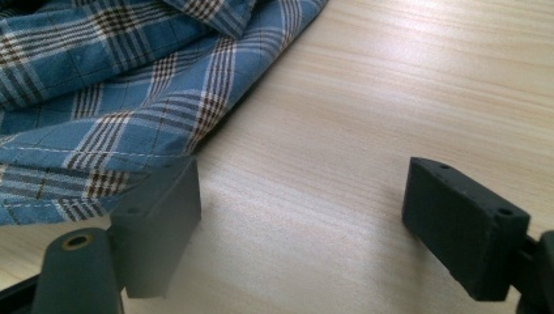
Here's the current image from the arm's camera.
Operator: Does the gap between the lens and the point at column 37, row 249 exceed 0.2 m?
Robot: Nope.
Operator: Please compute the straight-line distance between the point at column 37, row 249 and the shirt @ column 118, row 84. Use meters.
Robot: Roughly 0.083 m.
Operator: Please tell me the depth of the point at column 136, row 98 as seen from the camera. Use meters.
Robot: Roughly 0.141 m.
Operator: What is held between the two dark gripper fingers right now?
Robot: nothing
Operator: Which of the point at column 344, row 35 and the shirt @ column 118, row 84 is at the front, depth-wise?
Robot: The shirt @ column 118, row 84.
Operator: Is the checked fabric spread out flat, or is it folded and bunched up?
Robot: folded and bunched up
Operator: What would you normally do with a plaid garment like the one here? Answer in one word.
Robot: wear
